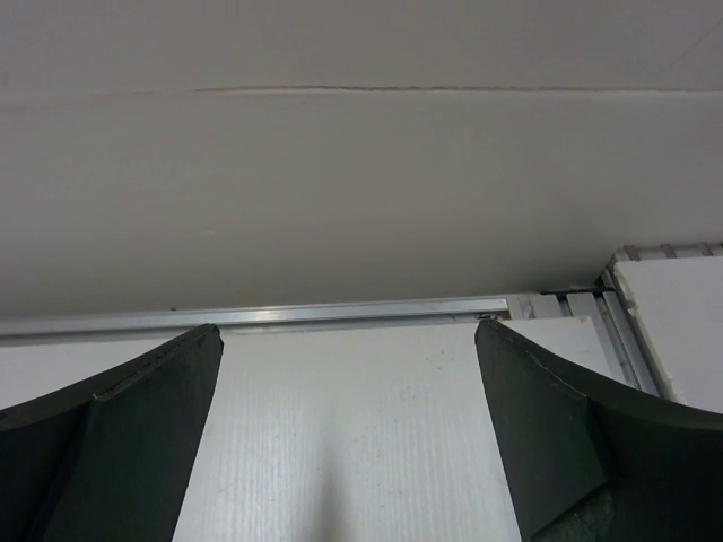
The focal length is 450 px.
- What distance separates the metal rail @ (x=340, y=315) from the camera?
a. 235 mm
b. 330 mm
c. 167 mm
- b. 330 mm
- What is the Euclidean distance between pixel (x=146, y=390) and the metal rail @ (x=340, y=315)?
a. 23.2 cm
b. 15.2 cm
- a. 23.2 cm
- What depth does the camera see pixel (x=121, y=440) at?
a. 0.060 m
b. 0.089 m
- b. 0.089 m
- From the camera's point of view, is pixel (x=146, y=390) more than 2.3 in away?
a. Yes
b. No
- a. Yes
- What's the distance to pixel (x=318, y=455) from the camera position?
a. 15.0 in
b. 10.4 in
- b. 10.4 in
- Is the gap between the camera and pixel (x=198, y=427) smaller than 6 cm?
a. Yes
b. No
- b. No
